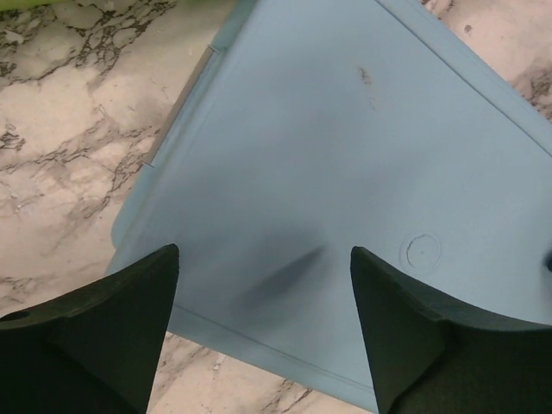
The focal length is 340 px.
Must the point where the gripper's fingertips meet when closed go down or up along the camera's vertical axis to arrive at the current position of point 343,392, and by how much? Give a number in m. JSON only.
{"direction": "down", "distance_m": 0.080}

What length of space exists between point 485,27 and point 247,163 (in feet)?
0.753

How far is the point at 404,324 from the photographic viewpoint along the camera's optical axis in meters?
0.086

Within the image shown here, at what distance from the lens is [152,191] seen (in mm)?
140

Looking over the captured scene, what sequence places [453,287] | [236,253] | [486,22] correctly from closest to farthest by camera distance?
[236,253]
[453,287]
[486,22]

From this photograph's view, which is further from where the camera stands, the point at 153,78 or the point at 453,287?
the point at 153,78

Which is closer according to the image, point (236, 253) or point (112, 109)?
point (236, 253)

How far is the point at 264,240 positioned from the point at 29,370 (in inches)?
4.08

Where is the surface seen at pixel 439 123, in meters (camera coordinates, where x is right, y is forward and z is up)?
(0.079, 0.164, 0.043)

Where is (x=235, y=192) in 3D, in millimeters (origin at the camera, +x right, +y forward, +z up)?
(-19, 148, 8)

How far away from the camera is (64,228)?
215mm

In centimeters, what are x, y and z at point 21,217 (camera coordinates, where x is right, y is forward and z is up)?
(-16.1, 20.8, -0.4)

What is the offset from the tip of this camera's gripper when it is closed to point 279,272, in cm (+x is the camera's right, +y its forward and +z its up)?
(0.7, 1.1, -1.0)

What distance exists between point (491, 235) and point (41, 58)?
0.275 m

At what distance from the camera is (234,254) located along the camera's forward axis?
153 mm

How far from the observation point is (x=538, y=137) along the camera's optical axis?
17.9 cm

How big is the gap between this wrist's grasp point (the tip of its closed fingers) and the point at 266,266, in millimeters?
11

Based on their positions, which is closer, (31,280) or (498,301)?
(498,301)

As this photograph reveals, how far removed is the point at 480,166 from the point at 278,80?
0.115 metres

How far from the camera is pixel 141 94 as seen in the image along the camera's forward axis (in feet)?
0.686

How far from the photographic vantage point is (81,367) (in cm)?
7.5

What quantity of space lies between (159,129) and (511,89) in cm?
20.0

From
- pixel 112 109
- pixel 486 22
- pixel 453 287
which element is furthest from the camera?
pixel 486 22

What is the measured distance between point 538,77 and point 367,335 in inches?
10.90

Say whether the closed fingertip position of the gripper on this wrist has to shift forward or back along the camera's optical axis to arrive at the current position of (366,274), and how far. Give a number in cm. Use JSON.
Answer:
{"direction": "back", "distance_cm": 2.8}

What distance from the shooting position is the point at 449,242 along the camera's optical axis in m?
0.180

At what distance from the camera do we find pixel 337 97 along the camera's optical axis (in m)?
0.150
